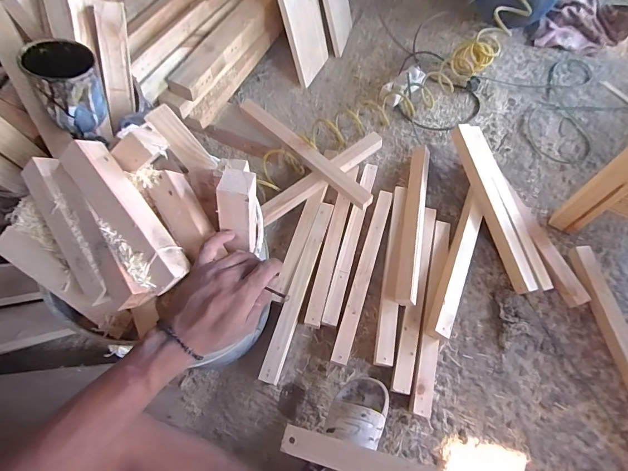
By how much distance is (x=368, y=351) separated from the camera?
2.572ft

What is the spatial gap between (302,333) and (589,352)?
24.33 inches

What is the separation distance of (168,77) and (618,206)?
3.527ft

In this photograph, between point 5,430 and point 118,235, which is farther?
point 5,430

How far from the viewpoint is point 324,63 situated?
3.823ft

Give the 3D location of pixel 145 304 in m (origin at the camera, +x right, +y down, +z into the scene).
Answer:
(-0.192, 0.078, 0.408)

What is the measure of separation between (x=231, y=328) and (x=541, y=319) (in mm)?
735

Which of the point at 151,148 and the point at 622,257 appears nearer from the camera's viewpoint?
the point at 151,148

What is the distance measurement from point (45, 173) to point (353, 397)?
0.60 metres

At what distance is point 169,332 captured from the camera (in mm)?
373

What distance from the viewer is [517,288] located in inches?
31.66

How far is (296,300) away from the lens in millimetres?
789

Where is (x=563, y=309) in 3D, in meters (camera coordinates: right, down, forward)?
(0.556, 0.166, 0.800)

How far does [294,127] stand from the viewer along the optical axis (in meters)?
1.05

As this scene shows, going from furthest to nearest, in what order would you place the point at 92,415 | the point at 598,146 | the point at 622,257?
the point at 598,146
the point at 622,257
the point at 92,415

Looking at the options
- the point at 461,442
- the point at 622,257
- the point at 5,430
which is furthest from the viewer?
the point at 622,257

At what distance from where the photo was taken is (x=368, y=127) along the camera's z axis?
3.458ft

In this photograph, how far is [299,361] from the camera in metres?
0.77

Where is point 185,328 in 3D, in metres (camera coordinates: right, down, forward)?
(-0.135, 0.098, 0.375)

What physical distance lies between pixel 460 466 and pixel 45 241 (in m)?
0.79

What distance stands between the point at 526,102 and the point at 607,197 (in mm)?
476

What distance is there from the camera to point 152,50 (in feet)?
2.90

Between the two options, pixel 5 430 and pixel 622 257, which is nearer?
pixel 5 430
